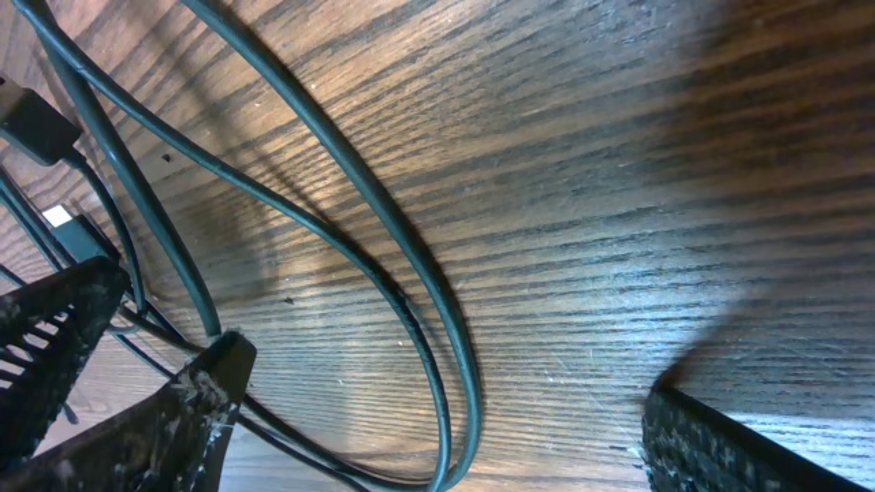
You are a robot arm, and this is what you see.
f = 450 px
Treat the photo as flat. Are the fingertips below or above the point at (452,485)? above
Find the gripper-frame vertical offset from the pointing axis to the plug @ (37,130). up 0.048 m
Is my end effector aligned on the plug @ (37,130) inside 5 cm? no
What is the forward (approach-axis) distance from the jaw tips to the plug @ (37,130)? 0.060 m
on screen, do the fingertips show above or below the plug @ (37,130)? below
